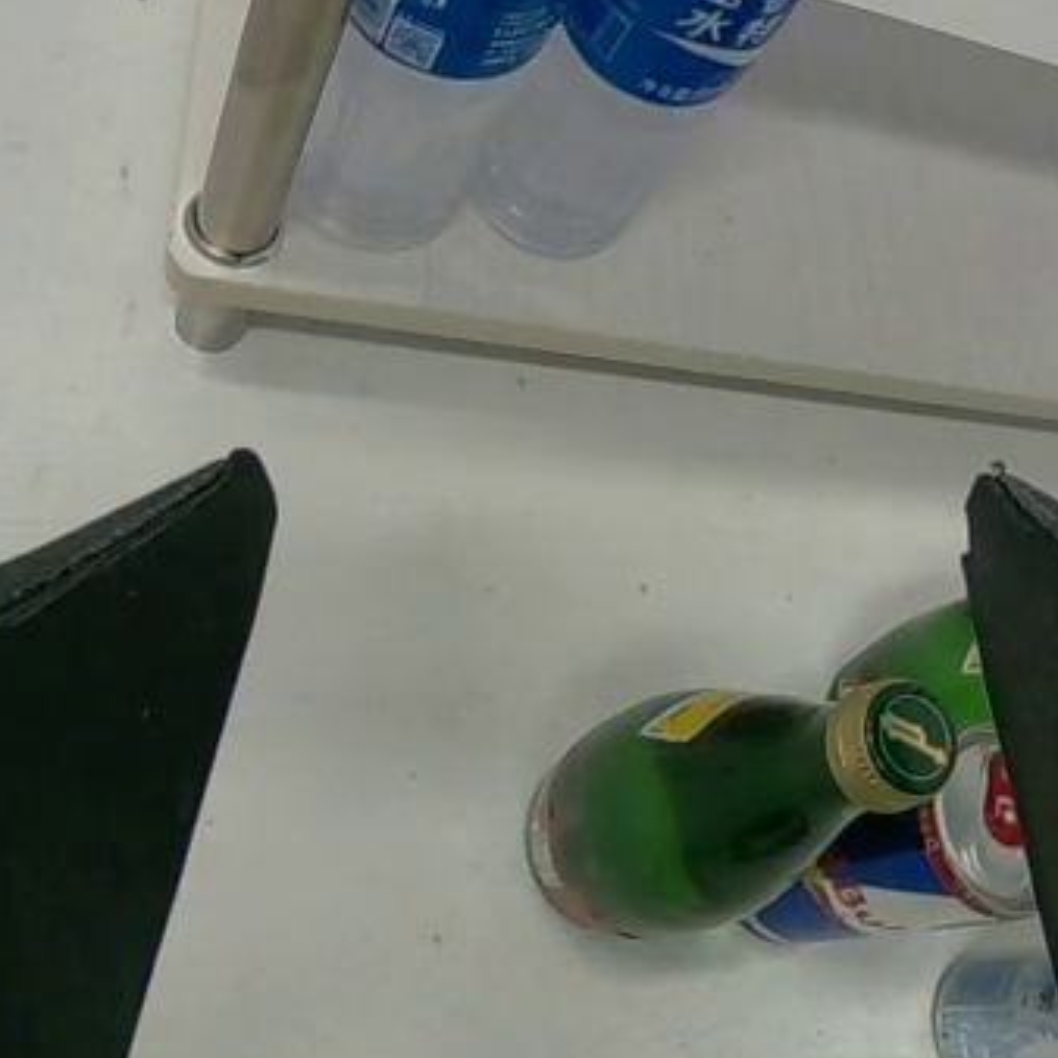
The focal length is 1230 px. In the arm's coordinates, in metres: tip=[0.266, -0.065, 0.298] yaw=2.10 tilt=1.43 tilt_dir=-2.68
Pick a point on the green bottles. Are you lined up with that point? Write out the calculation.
Green bottles: pixel (715, 796)
Going straight down, the gripper lands at: (245, 839)
Gap right in the picture ≈ 0.100 m
Gap up in the picture ≈ 0.001 m
Picture right, in the arm's axes = (cos(yaw), sin(yaw)) = (cos(2.10), sin(2.10)) = (-0.505, 0.863)
Picture up, in the arm's axes = (-sin(yaw), cos(yaw)) = (-0.863, -0.505)
Move = gap right × picture right + gap up × picture up = 0.100 × (-0.505, 0.863) + 0.001 × (-0.863, -0.505) = (-0.051, 0.086) m
New position = tip + move = (0.266, -0.065) + (-0.051, 0.086) = (0.215, 0.021) m
Length of the move = √((-0.051)² + 0.086²) = 0.100 m
Lined up (within 0.02 m)? 0.100 ≥ 0.02, so no
